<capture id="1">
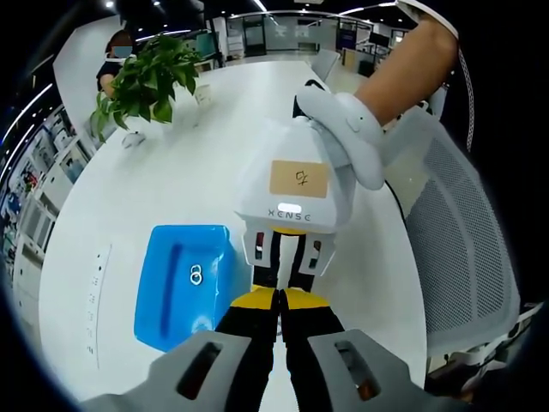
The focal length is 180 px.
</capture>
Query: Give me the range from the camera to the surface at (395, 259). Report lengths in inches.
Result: 8.9 inches
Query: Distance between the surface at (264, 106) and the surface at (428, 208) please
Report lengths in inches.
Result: 21.8 inches
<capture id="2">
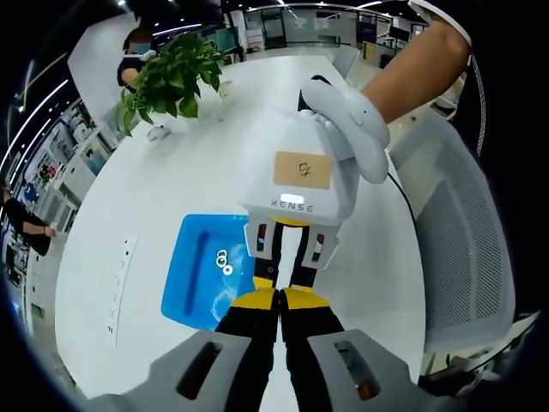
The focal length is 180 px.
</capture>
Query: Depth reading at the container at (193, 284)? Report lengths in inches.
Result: 9.9 inches
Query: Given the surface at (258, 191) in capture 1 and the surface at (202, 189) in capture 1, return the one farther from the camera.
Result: the surface at (202, 189) in capture 1
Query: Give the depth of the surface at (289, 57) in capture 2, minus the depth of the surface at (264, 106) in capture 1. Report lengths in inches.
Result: 24.1 inches
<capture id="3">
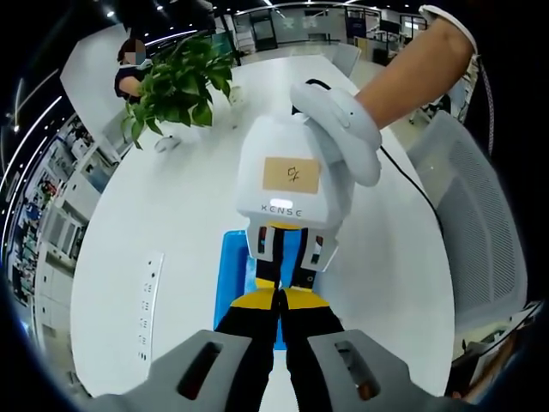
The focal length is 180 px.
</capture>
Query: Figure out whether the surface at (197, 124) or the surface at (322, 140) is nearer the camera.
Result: the surface at (322, 140)
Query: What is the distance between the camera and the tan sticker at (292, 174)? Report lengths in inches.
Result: 3.1 inches
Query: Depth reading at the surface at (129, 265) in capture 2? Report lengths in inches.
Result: 11.0 inches
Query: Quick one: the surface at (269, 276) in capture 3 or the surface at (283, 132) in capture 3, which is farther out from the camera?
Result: the surface at (269, 276) in capture 3
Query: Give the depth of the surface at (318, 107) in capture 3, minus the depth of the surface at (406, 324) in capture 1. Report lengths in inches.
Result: -3.7 inches
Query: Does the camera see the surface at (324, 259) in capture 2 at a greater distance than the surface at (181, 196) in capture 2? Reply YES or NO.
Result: NO
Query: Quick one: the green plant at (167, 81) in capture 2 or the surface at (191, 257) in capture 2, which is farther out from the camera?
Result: the green plant at (167, 81) in capture 2
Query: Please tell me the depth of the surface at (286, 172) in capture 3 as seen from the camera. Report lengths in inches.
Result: 3.2 inches
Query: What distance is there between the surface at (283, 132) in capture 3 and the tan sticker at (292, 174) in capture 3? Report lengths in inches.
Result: 0.9 inches
